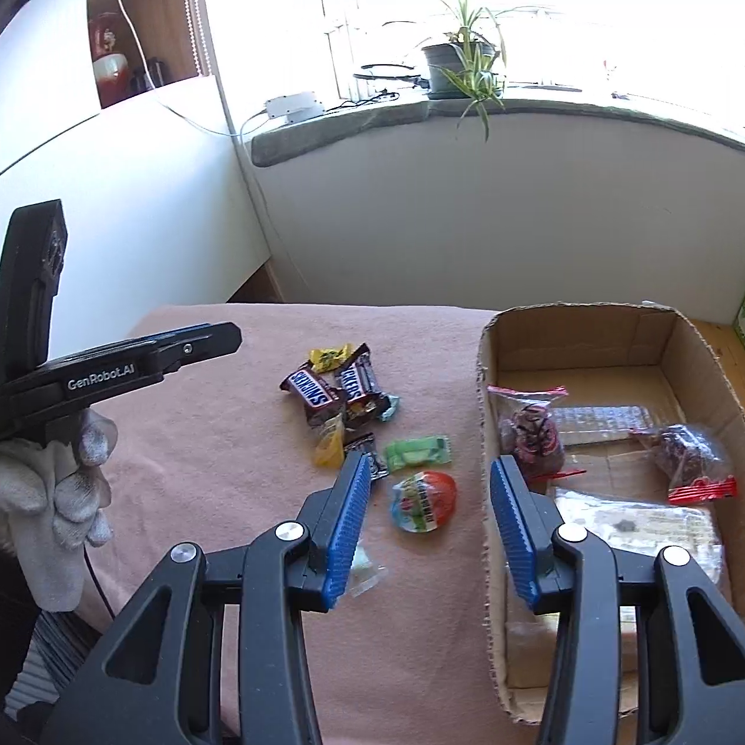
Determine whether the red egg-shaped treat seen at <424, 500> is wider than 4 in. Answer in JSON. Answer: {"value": false}
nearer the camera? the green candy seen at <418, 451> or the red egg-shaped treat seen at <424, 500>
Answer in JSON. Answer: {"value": "red egg-shaped treat"}
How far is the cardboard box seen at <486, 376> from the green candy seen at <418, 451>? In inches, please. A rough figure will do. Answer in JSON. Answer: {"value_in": 3}
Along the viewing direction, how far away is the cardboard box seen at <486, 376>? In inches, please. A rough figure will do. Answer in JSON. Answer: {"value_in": 9}
